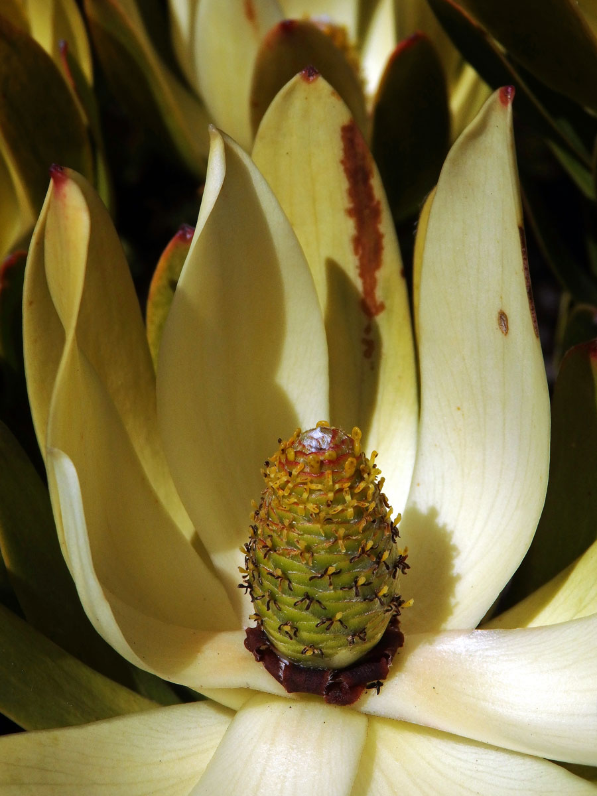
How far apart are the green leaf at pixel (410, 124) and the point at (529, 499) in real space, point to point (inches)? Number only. 2.3
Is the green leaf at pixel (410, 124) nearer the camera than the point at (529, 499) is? No.
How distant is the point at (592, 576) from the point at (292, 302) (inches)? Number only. 1.8
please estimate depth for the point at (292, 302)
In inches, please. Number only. 6.2
